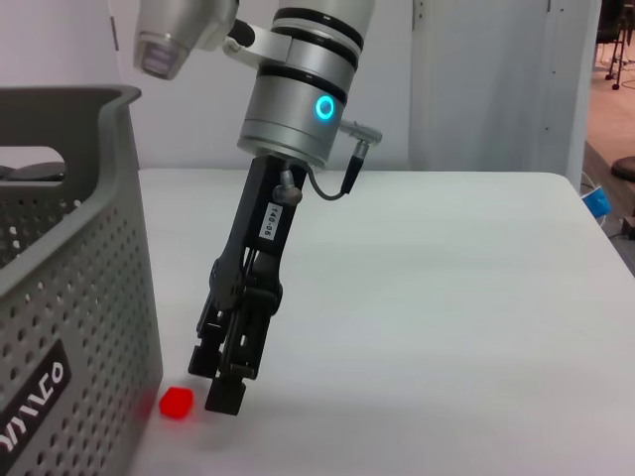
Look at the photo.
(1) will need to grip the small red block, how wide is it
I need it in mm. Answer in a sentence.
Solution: The small red block is approximately 21 millimeters in width.
